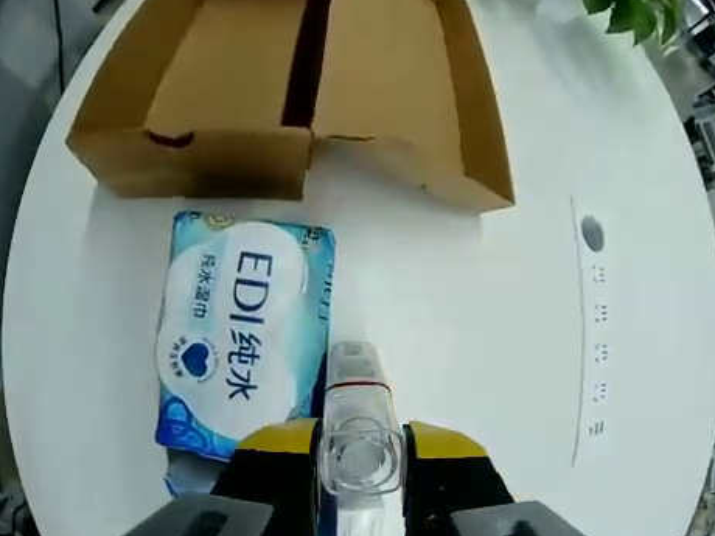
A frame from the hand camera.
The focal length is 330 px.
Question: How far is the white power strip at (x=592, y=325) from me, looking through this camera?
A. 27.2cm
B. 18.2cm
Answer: A. 27.2cm

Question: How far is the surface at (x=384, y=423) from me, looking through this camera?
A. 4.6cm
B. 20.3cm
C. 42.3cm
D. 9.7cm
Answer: D. 9.7cm

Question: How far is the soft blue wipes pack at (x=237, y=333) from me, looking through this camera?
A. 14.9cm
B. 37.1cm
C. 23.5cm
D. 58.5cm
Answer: A. 14.9cm

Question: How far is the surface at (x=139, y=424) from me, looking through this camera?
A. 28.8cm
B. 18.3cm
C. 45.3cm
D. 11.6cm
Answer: B. 18.3cm

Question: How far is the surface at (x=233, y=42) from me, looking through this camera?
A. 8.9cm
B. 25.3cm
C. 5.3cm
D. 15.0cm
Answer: B. 25.3cm

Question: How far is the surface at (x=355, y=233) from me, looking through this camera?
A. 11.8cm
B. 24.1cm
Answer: B. 24.1cm

